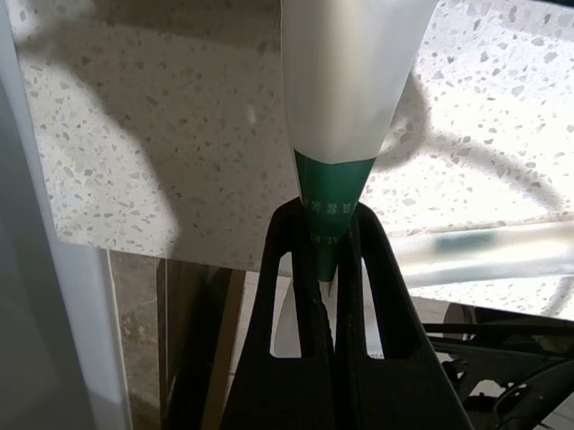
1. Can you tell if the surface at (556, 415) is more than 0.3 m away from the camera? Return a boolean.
True
